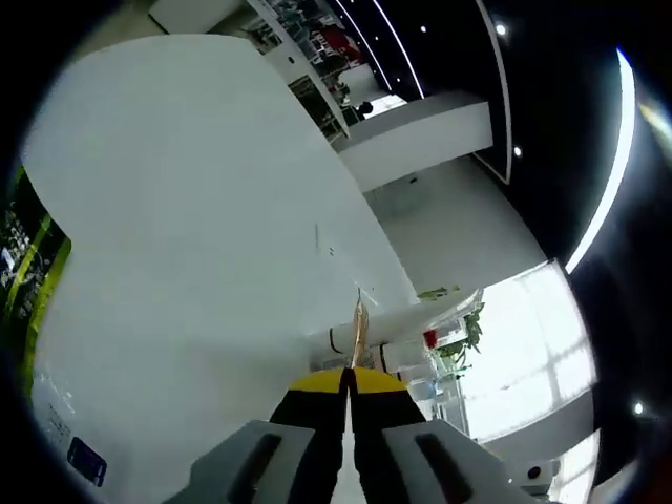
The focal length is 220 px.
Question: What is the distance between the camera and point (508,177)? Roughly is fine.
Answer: 2.3 meters, roughly.

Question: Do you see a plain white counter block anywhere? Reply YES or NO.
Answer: YES.

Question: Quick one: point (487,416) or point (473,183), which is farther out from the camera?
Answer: Point (473,183) is further away.

